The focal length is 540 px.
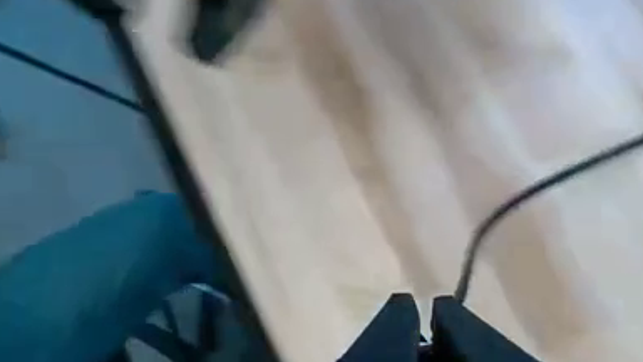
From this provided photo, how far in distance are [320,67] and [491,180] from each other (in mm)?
121

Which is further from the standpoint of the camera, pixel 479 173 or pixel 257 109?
pixel 257 109

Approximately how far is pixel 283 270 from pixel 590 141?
0.615 ft

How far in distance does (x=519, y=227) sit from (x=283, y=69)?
0.168 m

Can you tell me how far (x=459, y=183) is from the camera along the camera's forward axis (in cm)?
28.9

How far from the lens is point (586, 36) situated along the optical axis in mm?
265

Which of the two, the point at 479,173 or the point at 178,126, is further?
the point at 178,126

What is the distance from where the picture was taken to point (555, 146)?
0.268 meters

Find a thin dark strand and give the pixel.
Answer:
(593, 160)

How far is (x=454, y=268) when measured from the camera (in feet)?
0.946

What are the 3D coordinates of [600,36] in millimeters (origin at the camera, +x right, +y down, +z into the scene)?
(137, -71, 262)

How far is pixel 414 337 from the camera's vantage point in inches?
3.16

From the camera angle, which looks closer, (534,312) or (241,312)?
(534,312)

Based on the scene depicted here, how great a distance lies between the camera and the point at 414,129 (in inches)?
11.88

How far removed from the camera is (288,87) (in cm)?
33.8

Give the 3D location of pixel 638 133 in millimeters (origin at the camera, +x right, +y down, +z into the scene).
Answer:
(153, -23, 252)

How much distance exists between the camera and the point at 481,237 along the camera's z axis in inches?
11.14

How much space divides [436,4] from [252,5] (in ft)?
0.334
